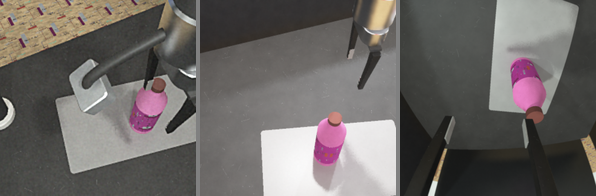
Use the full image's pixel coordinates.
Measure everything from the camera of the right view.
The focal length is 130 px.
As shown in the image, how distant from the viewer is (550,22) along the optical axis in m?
0.284

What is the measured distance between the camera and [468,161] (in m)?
0.689

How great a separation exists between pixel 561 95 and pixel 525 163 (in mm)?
422

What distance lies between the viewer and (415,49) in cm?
33.6

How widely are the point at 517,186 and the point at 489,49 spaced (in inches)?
23.72

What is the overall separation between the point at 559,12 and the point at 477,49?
242 mm

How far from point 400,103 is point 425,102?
141 mm

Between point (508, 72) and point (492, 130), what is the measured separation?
26.9cm

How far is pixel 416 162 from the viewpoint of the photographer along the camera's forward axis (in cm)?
50.1

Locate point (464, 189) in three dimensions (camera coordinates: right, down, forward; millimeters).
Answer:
(-170, 468, 553)

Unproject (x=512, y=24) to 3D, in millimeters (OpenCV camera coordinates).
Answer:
(38, -184, 295)

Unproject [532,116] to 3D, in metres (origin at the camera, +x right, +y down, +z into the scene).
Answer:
(0.058, 0.030, 0.213)

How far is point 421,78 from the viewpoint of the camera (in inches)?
15.69

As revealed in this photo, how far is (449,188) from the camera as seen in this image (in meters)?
0.556

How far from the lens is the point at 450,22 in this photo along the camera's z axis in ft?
0.958

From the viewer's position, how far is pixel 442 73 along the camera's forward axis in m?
0.386

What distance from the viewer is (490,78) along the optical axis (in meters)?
0.394
